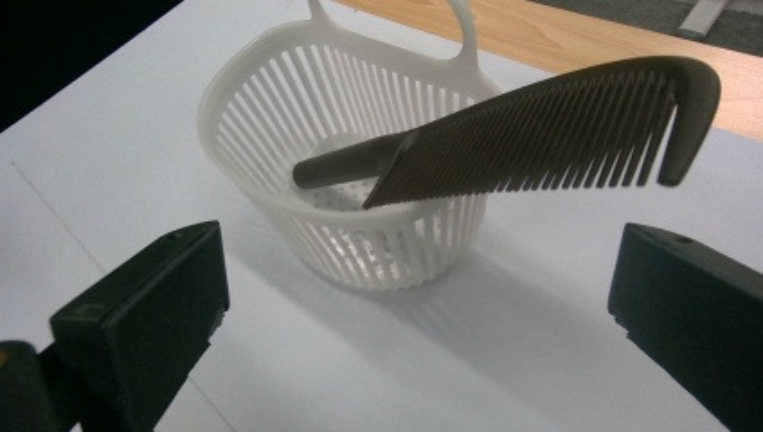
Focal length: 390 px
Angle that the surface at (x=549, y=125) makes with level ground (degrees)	33 deg
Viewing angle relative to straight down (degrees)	32 deg
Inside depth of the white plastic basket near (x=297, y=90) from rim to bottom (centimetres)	9 cm
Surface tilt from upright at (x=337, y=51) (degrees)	1 deg
